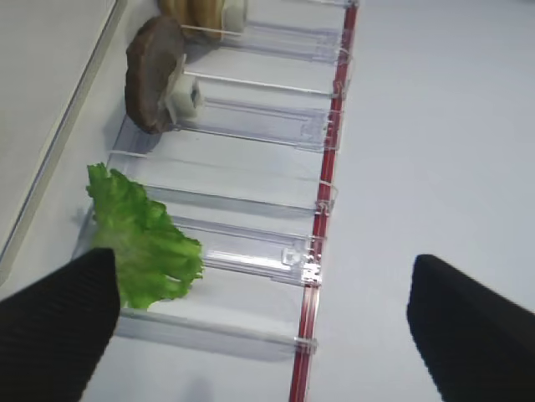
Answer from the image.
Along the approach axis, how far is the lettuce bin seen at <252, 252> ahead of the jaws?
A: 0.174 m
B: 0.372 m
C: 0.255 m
A

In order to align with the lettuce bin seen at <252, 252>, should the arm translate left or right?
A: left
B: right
A

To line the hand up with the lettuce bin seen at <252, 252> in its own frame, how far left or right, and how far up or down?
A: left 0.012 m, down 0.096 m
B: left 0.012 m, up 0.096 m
A

